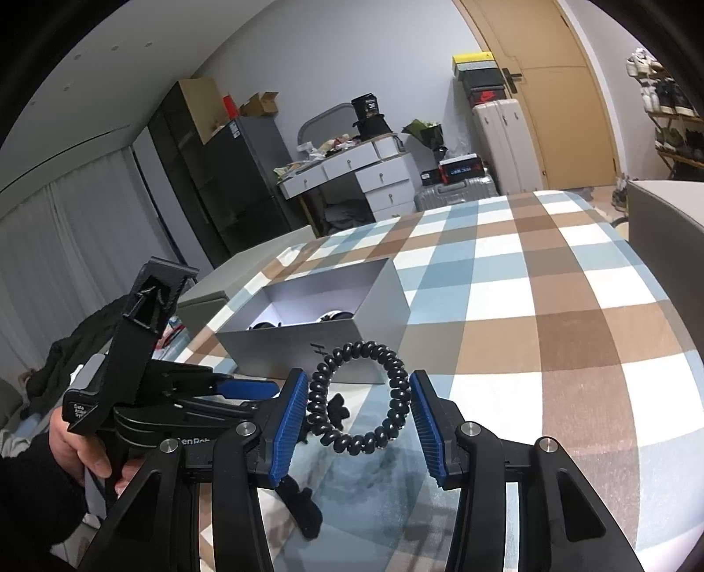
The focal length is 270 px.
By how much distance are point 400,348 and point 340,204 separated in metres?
2.09

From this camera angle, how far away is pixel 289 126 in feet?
6.51

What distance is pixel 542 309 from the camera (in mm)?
194

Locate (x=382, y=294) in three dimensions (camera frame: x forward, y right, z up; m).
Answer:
(0.217, 0.018, 0.009)

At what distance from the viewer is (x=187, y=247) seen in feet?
8.85

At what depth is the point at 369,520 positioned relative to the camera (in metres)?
0.12

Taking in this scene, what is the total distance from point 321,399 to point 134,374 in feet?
0.34

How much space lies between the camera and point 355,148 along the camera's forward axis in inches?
60.84

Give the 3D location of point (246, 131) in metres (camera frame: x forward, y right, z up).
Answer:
(1.680, -0.890, 1.373)

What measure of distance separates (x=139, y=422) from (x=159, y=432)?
1.2 centimetres

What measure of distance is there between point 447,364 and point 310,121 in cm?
234.2

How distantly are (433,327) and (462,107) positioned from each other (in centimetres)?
205.9

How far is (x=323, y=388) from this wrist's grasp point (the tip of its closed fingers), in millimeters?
20

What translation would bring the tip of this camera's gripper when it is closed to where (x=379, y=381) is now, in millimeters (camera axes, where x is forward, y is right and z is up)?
(76, 14, -23)

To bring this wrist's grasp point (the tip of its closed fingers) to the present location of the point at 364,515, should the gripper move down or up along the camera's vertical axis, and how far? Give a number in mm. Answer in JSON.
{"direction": "down", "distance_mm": 80}

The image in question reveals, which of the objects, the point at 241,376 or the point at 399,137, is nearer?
the point at 241,376

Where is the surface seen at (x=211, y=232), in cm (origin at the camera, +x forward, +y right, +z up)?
(245.9, -154.1, 76.3)

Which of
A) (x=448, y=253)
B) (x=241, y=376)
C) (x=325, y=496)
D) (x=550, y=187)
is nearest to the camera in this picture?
(x=325, y=496)

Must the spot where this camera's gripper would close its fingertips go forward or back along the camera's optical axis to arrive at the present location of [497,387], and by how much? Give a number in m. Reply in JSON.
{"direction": "forward", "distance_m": 0.028}

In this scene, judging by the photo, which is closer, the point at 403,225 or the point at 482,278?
the point at 482,278

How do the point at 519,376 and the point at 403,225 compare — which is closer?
the point at 519,376

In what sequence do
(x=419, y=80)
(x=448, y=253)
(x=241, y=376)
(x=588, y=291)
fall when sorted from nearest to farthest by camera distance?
(x=588, y=291)
(x=241, y=376)
(x=448, y=253)
(x=419, y=80)

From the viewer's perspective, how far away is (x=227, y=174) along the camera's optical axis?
191.7 cm

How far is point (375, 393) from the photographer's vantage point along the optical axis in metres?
0.20

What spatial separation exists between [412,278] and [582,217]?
288 millimetres

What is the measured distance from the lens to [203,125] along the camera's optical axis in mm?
1793

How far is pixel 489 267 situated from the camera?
0.28 m
